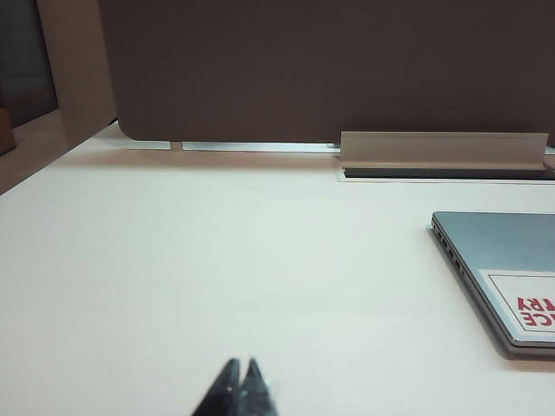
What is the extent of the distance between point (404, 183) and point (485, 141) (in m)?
0.196

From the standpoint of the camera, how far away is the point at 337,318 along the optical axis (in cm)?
36.3

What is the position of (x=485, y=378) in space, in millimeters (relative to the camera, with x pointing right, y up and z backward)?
(154, -127, -303)

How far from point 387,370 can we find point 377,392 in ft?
0.074

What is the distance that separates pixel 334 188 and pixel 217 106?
273 millimetres

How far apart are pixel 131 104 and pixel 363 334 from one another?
60.7 centimetres

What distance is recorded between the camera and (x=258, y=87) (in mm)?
725

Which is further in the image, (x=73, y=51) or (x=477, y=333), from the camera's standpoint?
(x=73, y=51)

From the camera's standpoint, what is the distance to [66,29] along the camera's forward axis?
2145 mm

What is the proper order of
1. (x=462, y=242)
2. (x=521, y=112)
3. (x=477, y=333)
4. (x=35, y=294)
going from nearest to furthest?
(x=477, y=333), (x=35, y=294), (x=462, y=242), (x=521, y=112)

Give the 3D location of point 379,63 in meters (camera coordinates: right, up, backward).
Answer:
(0.173, 0.246, -0.698)

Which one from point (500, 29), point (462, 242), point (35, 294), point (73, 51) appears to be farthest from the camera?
point (73, 51)

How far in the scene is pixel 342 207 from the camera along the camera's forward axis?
57.3 centimetres

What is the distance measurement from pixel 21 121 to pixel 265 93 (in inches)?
144.65

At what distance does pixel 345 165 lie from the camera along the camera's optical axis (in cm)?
72.8

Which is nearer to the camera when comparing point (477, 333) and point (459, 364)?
point (459, 364)

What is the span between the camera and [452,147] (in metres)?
0.730

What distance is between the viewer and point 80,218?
0.541 meters

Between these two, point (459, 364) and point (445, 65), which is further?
point (445, 65)

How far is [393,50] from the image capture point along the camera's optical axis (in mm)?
688

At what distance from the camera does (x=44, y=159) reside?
2.916 m

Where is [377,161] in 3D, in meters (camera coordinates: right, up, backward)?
(0.183, 0.086, -0.744)

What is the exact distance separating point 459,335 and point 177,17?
0.624m
